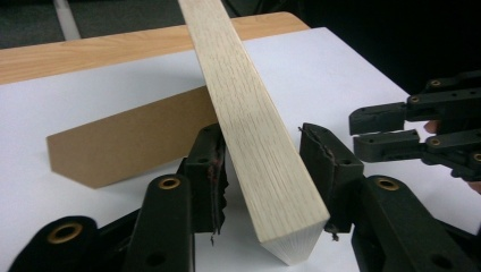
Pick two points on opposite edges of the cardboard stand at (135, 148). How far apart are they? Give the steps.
Actual span ≈ 6.0 cm
Opposite edges: (124, 112), (143, 173)
Apparent span = √((143 - 124)² + (173 - 112)²) = 64 px
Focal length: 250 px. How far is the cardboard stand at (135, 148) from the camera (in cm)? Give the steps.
Depth = focal length × actual span / apparent span = 250 × 6.0 / 64 = 23.4 cm
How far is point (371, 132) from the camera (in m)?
0.20
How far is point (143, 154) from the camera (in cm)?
23.2
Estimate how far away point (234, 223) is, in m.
0.24
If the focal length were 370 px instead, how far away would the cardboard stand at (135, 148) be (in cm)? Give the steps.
Depth = focal length × actual span / apparent span = 370 × 6.0 / 64 = 34.7 cm
